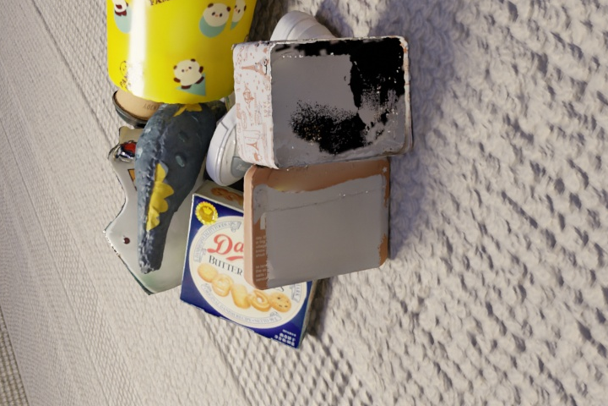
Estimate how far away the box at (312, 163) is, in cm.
81.9
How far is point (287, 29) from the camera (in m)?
0.906
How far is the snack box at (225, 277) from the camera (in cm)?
102.5
